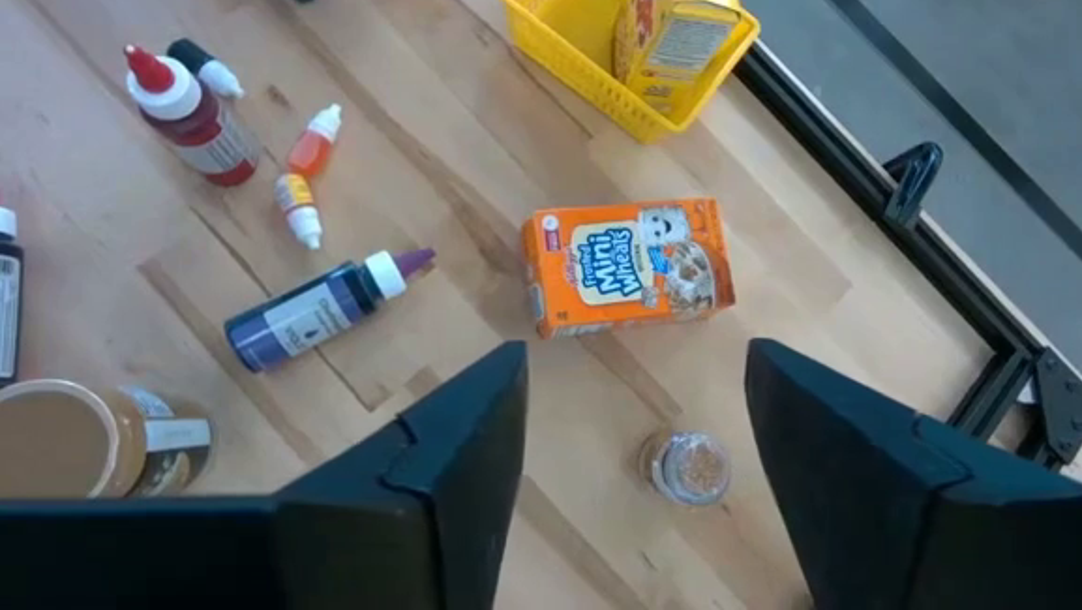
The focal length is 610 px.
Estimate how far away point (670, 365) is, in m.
0.41
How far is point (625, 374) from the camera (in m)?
0.40
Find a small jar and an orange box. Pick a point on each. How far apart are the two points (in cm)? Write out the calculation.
Small jar: at (689, 466), depth: about 33.6 cm
Orange box: at (631, 271), depth: about 37.3 cm
Gap in the image plane: about 11.1 cm
Depth gap = 37.3 - 33.6 = 3.7 cm
Distance = sqrt(gap in the image plane^2 + depth gap^2) = sqrt(11.1^2 + 3.7^2) = 11.7 cm
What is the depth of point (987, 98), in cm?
166.8
